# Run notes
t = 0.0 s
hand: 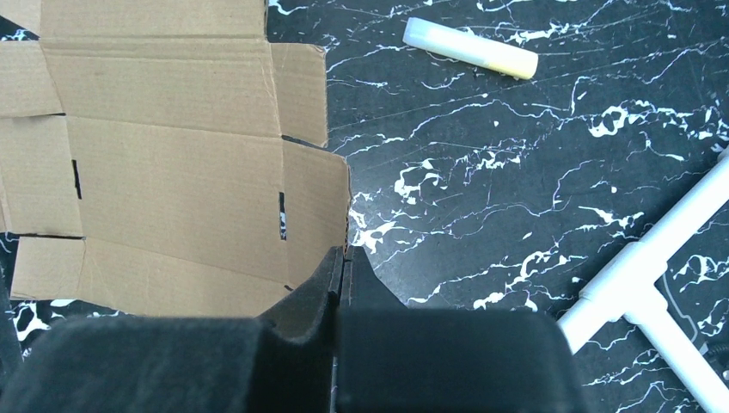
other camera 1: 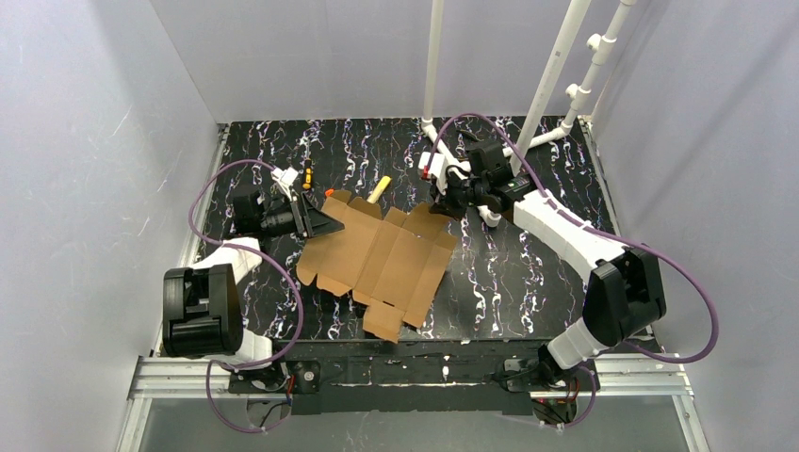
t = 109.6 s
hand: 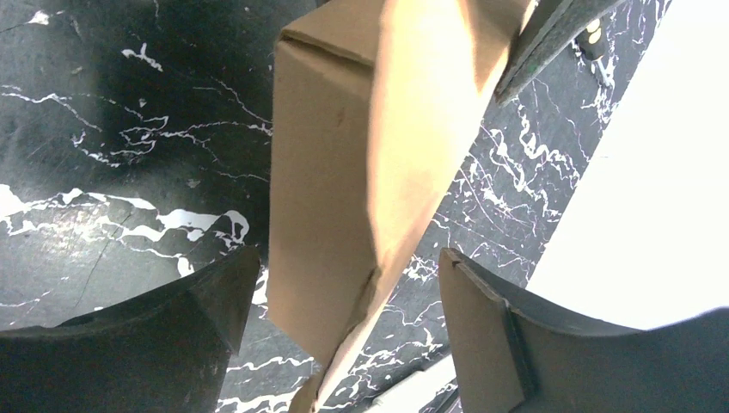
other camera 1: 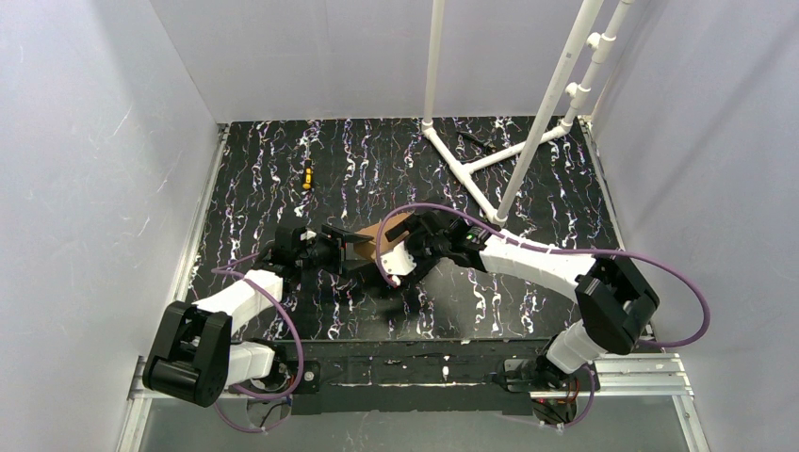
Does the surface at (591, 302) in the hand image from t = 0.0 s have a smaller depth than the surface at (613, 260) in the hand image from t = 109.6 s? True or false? True.
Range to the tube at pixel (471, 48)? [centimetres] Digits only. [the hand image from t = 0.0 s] 31.7
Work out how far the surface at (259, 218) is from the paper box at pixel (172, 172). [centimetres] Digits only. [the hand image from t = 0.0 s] 6.0
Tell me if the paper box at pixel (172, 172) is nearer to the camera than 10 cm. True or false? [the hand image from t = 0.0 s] False.
